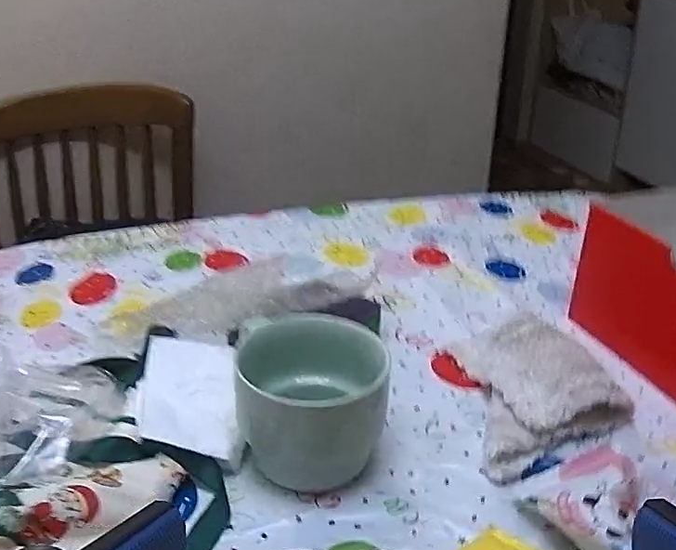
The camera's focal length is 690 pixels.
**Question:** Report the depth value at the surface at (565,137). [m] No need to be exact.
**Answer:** Approximately 3.16 m

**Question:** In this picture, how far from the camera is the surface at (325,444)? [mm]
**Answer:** Approximately 372 mm

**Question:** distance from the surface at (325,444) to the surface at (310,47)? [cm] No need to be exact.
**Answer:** Approximately 115 cm

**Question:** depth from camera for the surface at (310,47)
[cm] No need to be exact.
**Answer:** Approximately 137 cm

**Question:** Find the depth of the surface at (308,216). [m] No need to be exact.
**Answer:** Approximately 0.76 m

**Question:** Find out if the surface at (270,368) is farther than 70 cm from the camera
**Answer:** Nope

